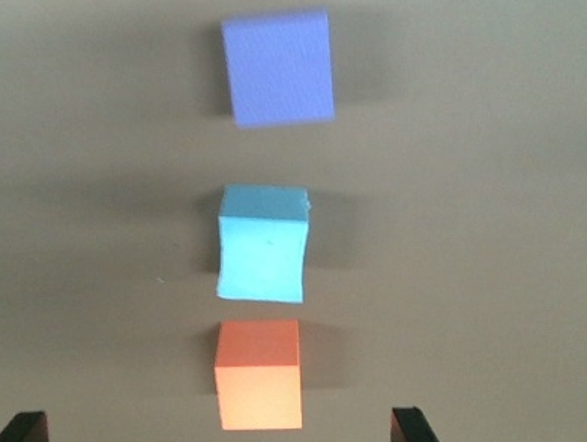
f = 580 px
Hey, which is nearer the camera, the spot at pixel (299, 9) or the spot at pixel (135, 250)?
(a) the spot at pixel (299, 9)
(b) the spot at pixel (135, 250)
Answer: (a) the spot at pixel (299, 9)
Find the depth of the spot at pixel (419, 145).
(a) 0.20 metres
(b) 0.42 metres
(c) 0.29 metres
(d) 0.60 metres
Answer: (b) 0.42 metres
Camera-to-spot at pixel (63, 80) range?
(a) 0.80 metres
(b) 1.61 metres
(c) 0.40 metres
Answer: (c) 0.40 metres
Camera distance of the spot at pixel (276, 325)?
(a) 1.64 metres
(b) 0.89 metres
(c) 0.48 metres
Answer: (c) 0.48 metres
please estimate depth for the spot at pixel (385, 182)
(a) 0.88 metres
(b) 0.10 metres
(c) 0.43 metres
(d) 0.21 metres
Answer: (c) 0.43 metres
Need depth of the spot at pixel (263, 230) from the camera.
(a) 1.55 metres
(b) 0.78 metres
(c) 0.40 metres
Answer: (c) 0.40 metres
